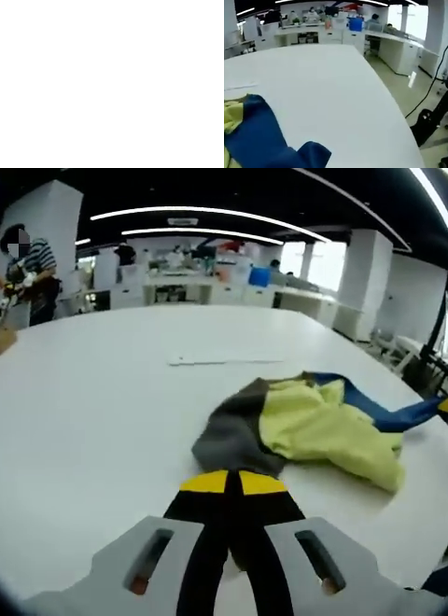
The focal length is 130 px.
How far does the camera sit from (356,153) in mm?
206

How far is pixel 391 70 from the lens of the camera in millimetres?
2750

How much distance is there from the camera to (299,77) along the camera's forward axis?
457 millimetres

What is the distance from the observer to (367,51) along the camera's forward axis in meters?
3.62

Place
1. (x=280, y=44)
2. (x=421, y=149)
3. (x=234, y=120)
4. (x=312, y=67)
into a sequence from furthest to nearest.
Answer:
(x=280, y=44) > (x=421, y=149) > (x=312, y=67) > (x=234, y=120)

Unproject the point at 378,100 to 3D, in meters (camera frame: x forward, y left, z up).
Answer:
(0.360, -0.124, -0.042)

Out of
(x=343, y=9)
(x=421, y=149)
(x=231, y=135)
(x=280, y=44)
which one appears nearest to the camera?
(x=231, y=135)

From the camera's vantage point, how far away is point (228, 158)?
0.14 m

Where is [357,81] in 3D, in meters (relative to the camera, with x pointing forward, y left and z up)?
(0.450, -0.077, 0.010)

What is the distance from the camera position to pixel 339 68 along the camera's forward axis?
538 millimetres

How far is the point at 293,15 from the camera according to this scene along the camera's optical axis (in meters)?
4.96

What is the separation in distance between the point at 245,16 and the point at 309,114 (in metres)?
6.32

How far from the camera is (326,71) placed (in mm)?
503

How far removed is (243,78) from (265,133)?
15.41 inches

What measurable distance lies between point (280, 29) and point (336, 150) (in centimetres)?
272.0

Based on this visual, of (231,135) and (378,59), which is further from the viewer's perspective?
(378,59)

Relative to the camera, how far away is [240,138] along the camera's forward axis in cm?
19.2

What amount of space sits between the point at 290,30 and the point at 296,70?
232.6 centimetres

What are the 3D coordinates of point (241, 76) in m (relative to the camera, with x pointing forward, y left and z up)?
(0.490, 0.426, 0.061)

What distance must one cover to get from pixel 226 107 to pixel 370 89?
1.385 ft

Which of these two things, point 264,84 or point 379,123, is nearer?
point 379,123

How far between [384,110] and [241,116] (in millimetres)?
364

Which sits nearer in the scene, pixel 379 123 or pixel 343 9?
pixel 379 123
